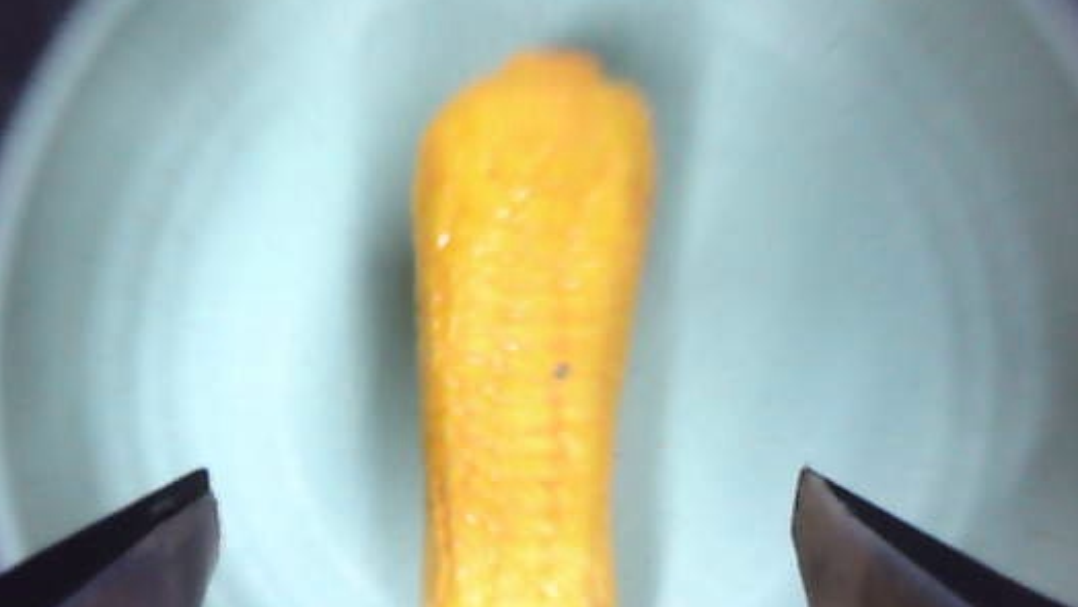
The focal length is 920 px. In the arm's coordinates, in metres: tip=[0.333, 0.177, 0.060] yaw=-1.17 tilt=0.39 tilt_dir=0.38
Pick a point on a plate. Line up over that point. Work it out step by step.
Plate: at (895, 276)
Where the gripper would land: (506, 482)
Gap right in the image ≈ 0.072 m
Gap up in the image ≈ 0.035 m
Image right, in the arm's axes = (cos(yaw), sin(yaw)) = (cos(-1.17), sin(-1.17)) = (0.390, -0.921)
Image up, in the arm's axes = (-sin(yaw), cos(yaw)) = (0.921, 0.390)
Move = gap right × image right + gap up × image up = 0.072 × (0.390, -0.921) + 0.035 × (0.921, 0.390) = (0.060, -0.053) m
Goal = tip + move = (0.333, 0.177) + (0.060, -0.053) = (0.393, 0.124) m
Distance to move = √(0.060² + (-0.053)²) = 0.080 m
Lined up already (within 0.02 m)? 0.080 ≥ 0.02, so no
